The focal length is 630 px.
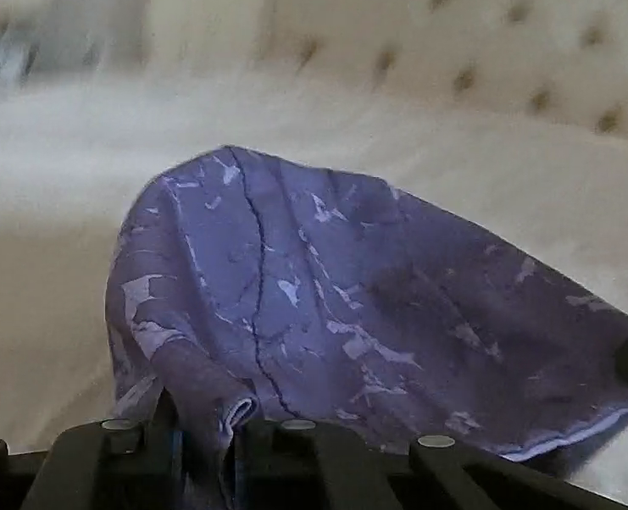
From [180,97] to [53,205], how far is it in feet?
1.49

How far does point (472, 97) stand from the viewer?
3.894 ft

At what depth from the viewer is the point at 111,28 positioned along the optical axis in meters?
1.34

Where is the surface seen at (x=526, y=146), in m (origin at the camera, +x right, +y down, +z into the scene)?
(0.350, -0.172, 0.982)

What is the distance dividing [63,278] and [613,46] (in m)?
1.12

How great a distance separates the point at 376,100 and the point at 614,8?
0.54 m

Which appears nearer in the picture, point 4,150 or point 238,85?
point 4,150

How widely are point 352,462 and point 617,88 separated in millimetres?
1235

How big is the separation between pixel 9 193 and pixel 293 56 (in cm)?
87.4

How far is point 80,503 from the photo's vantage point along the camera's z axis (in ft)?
0.25

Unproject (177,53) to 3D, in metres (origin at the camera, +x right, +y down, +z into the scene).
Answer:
(-0.284, -0.434, 1.291)

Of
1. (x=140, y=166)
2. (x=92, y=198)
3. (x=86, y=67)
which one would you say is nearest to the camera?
(x=92, y=198)

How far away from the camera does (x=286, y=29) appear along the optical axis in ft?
4.03

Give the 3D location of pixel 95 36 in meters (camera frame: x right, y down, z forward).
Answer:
(-0.500, -0.517, 1.361)

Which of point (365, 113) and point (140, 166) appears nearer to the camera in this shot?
point (140, 166)

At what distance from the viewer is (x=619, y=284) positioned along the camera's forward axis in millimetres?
620

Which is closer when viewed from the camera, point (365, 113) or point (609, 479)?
point (609, 479)

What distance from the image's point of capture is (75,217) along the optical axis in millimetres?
464

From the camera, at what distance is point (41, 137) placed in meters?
0.62

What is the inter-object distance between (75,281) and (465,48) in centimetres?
99.6

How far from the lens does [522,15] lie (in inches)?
43.98

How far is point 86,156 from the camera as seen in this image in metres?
0.60

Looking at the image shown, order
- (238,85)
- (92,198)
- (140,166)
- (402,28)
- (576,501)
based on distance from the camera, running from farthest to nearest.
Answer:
(402,28) → (238,85) → (140,166) → (92,198) → (576,501)
